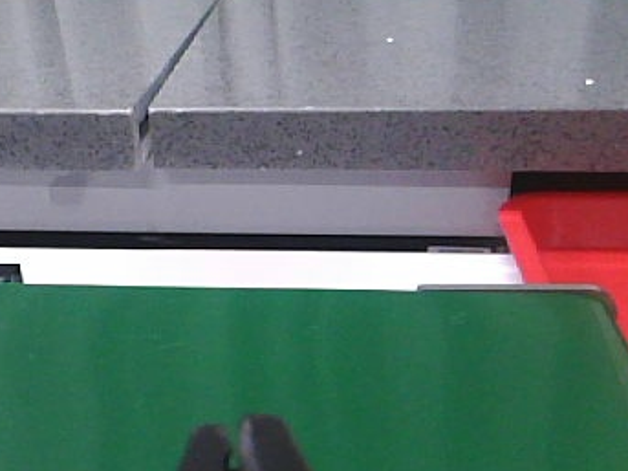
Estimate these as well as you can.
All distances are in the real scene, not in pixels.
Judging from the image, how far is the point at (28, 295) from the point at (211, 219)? around 210 mm
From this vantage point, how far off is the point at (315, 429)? around 304 mm
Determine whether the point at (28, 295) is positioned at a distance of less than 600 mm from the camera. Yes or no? yes
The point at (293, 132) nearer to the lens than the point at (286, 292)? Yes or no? no
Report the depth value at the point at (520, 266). around 487 mm
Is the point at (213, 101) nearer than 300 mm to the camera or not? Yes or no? no
